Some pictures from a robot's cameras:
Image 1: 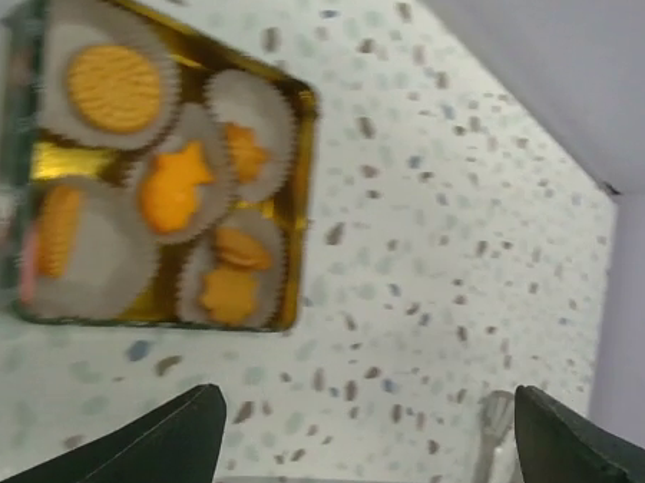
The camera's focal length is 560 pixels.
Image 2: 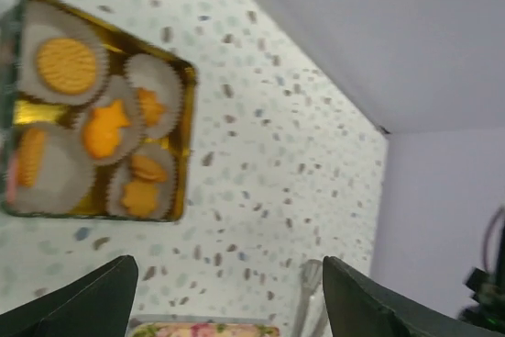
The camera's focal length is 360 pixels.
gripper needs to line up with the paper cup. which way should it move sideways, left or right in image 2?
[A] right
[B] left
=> B
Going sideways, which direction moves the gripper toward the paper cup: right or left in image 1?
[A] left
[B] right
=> A
